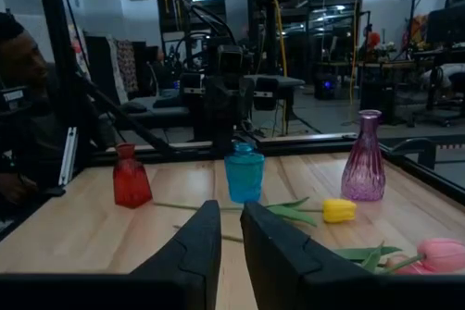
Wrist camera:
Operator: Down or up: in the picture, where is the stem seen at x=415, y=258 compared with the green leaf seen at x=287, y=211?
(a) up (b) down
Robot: b
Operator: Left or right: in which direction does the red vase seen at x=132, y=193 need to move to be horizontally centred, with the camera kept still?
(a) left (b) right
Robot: b
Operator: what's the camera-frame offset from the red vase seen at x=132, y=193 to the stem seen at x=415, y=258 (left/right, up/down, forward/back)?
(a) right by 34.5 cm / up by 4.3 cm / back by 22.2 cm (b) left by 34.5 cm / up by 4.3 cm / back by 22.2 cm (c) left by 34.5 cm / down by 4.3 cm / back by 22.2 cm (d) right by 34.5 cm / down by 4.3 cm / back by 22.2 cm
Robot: d
